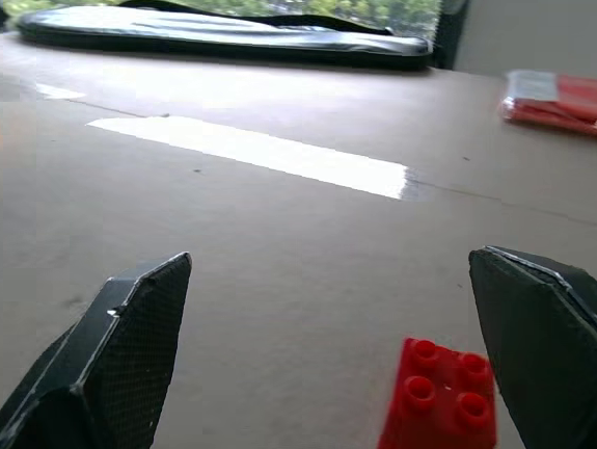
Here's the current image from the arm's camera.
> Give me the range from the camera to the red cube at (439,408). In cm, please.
12.4
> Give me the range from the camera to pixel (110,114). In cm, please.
40.0
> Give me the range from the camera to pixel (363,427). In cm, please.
15.1
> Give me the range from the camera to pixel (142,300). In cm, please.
7.4
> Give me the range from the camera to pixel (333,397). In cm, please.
16.0
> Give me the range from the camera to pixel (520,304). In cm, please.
7.9
